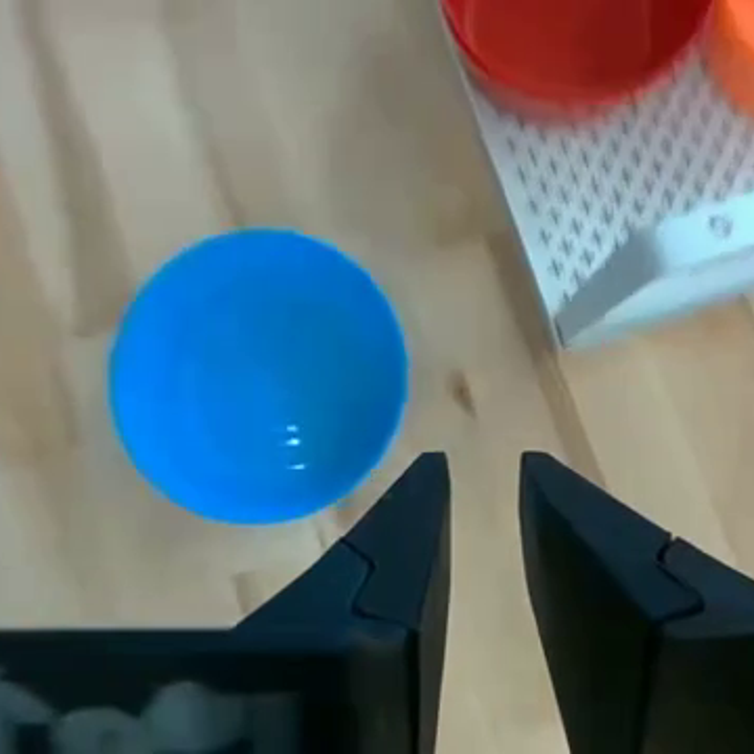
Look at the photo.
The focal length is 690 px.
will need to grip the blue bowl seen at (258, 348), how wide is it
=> 0.119 m.
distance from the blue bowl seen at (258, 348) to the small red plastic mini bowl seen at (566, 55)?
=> 0.203 m.
